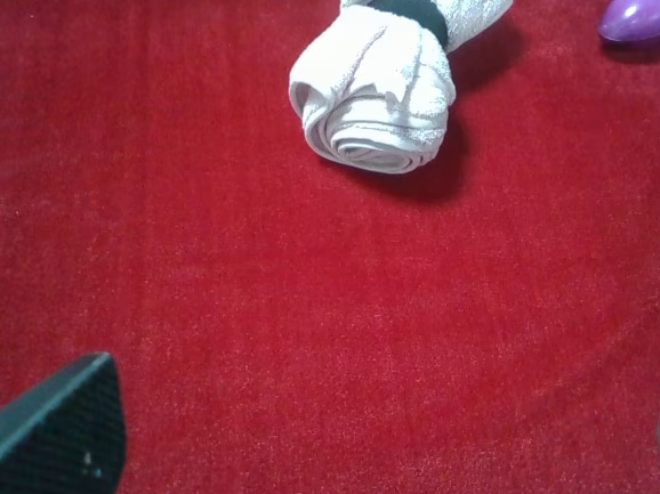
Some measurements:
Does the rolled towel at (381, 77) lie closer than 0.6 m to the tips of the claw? yep
